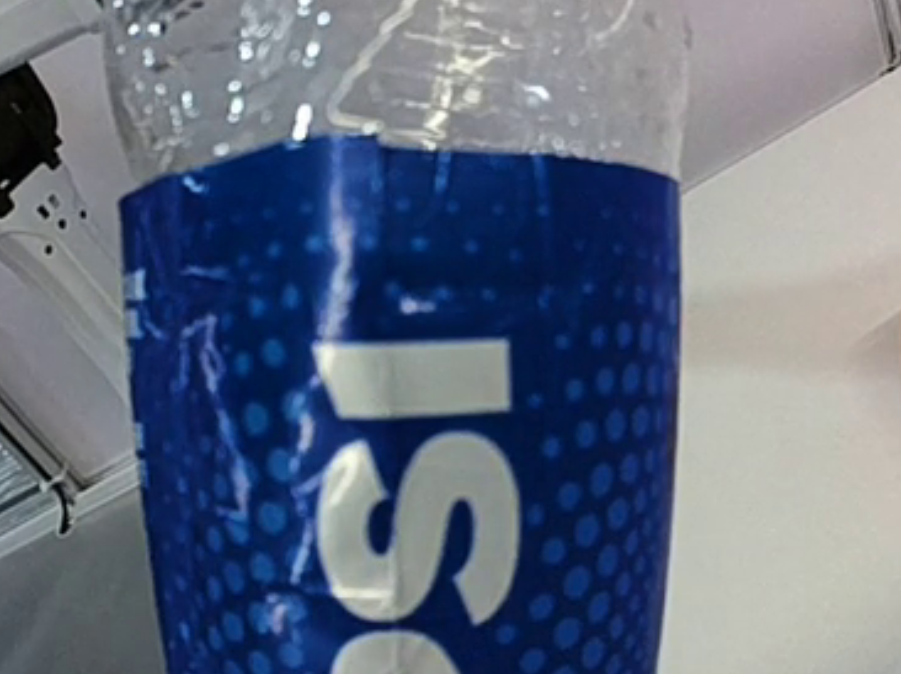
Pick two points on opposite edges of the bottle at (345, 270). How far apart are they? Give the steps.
Actual size ≈ 4.3 cm
Endpoints: (126, 270), (678, 270)
Apparent size = 678 − 126 = 552 px
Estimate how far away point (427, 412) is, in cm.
5.2
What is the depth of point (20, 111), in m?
0.460
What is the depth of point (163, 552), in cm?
6.0
